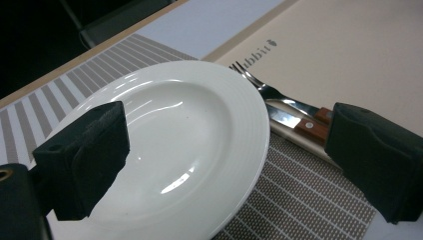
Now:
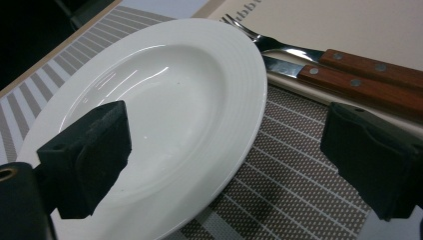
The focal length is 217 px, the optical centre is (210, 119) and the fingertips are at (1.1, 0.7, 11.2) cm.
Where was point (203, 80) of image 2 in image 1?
[211, 119]
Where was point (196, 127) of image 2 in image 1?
[202, 162]
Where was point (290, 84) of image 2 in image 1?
[289, 134]
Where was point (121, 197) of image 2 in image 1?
[125, 221]
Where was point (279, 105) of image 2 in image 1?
[281, 153]
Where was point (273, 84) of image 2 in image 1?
[275, 132]
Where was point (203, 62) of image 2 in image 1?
[212, 103]
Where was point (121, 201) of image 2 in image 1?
[126, 225]
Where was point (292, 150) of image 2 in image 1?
[290, 197]
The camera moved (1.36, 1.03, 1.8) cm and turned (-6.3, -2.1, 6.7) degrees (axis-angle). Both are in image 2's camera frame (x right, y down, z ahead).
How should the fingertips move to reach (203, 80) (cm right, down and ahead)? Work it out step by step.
Match in image 1: (211, 119)
Lens distortion: small
Corrected for the turn = (211, 119) rotated by (6.3, 2.1, -6.7) degrees = (218, 94)
Shift in x = 218 - 203 = 15 px
Pixels from centre = 218 - 210 = 8 px
Depth = (focal length * move right - pixels from centre * move ahead) / shift = (217 * 1.36 - 8 * 1.8) / 15 = (295.12 - 14.4) / 15 = 280.72 / 15 = 18.7 cm
Right of the camera = (x - centre x) * depth / focal length = (203 - 210) * 18.7 / 217 = -0.6 cm
Down from the camera = (y - centre y) * depth / focal length = (80 - 119) * 18.7 / 217 = -3.4 cm
Offset = (right, down, depth) - fingertips = (-0.6, -3.4, 18.7) - (1.1, 0.7, 11.2) = (-1.7, -4.1, 7.5) cm
Would the fingertips close on that exact spot? no
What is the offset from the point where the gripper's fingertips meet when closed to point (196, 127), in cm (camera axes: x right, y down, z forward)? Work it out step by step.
Match in image 1: (202, 162)
Lens distortion: small
Corrected for the turn = (202, 162) rotated by (6.3, 2.1, -6.7) degrees = (214, 138)
Shift in x = 214 - 196 = 18 px
Pixels from centre = 214 - 210 = 4 px
Depth = (focal length * move right - pixels from centre * move ahead) / shift = (217 * 1.36 - 4 * 1.8) / 18 = (295.12 - 7.2) / 18 = 287.92 / 18 = 16.0 cm
Right of the camera = (x - centre x) * depth / focal length = (196 - 210) * 16.0 / 217 = -1.0 cm
Down from the camera = (y - centre y) * depth / focal length = (127 - 119) * 16.0 / 217 = 0.6 cm
Offset = (right, down, depth) - fingertips = (-1.0, 0.6, 16.0) - (1.1, 0.7, 11.2) = (-2.1, -0.1, 4.8) cm
Would the fingertips close on that exact spot? no
